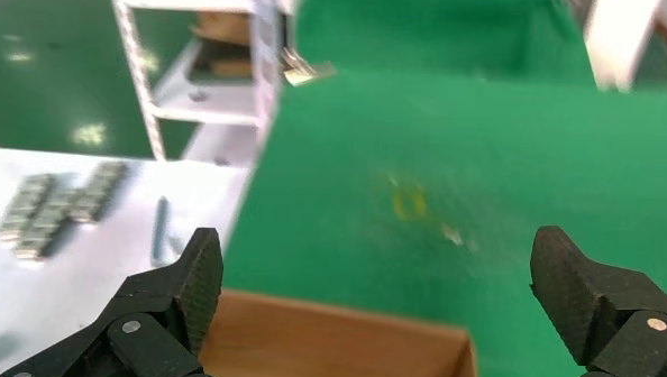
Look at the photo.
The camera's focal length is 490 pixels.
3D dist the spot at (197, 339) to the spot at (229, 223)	0.484 m
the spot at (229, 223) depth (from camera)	0.603 m
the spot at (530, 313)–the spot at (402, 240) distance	0.117 m
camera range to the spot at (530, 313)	0.359 m
